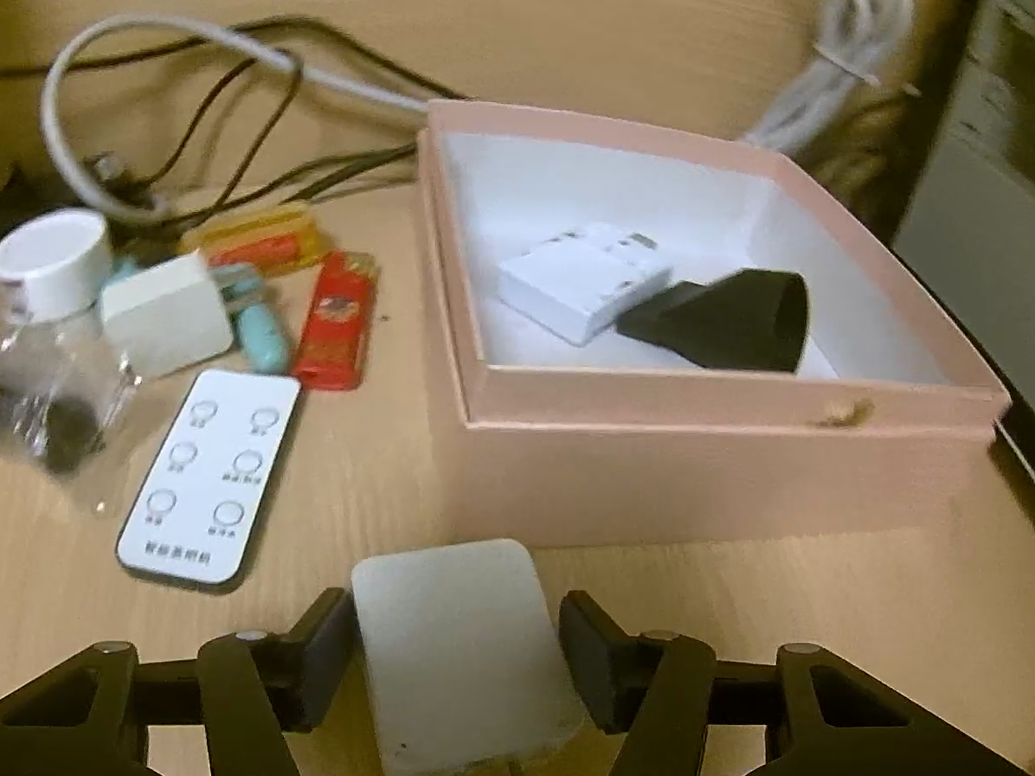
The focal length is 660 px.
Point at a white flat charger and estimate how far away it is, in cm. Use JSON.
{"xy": [465, 651], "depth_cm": 12.7}
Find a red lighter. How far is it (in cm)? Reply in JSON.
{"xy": [335, 323], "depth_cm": 24.5}
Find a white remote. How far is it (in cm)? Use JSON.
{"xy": [214, 478], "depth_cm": 19.3}
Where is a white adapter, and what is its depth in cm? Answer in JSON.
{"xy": [581, 284], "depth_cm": 26.8}
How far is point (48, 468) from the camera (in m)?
0.180
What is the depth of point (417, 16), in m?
0.283
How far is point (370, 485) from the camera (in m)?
0.208
